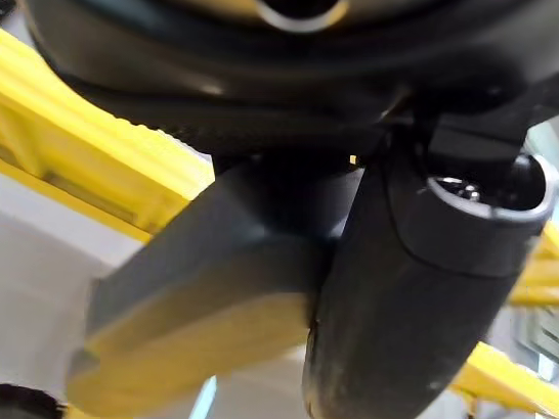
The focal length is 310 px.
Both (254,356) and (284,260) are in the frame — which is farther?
(254,356)

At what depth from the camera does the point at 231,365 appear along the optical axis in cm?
11.7

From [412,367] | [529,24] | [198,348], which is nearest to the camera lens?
[529,24]

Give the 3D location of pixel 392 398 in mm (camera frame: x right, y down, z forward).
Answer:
(31, 51, 80)

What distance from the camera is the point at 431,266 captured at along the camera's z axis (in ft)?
0.19

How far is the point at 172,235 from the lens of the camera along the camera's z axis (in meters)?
0.10

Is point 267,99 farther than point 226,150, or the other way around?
point 226,150

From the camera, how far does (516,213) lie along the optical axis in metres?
0.05

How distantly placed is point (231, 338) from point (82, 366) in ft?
0.23

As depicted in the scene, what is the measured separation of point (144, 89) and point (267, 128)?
0.02m

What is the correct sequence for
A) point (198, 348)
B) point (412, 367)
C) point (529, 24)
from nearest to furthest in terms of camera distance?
point (529, 24) < point (412, 367) < point (198, 348)

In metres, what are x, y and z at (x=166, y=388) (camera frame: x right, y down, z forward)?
(-0.047, 0.075, 0.132)

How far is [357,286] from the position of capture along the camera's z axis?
69mm

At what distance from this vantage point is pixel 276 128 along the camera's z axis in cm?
6.2

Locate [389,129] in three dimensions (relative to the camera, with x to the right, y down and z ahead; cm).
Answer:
(2.2, -1.6, 6.1)

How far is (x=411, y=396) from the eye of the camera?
0.08 m

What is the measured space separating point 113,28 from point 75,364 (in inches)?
5.47

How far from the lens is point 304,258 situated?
81 mm

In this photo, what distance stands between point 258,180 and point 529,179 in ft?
0.20

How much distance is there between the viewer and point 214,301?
0.296ft

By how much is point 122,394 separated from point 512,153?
0.17 meters

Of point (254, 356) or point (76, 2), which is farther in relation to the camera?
point (254, 356)

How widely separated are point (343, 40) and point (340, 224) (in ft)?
0.15
